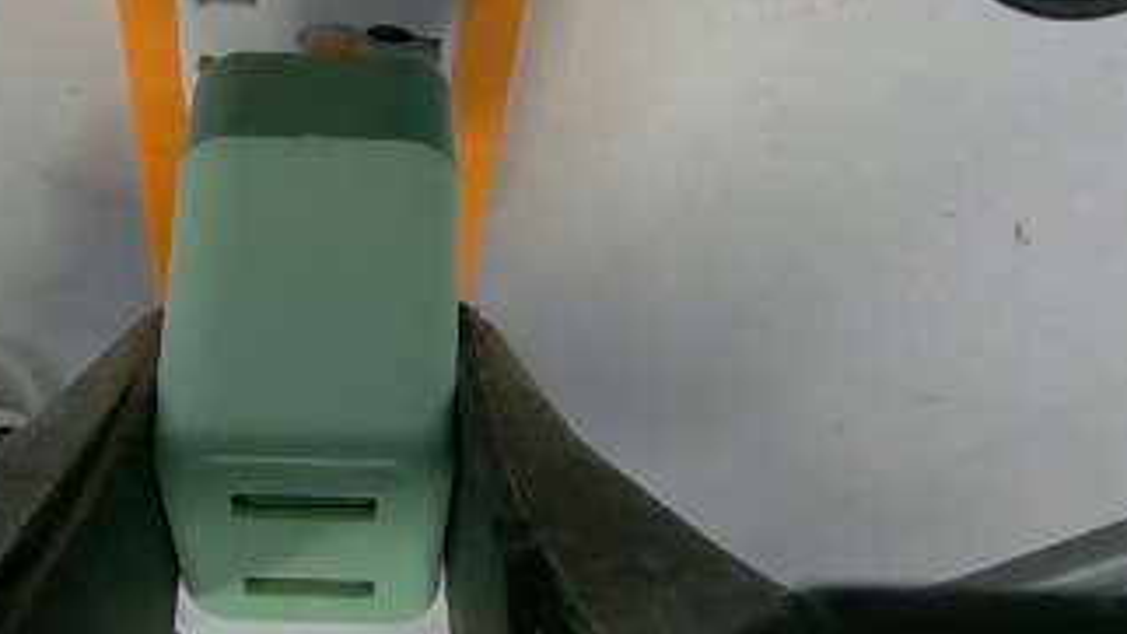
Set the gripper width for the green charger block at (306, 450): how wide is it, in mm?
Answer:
The green charger block at (306, 450): about 26 mm.
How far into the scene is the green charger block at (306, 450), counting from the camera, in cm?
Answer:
Depth: 11.6 cm.
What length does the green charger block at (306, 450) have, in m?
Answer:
Somewhere around 0.055 m.
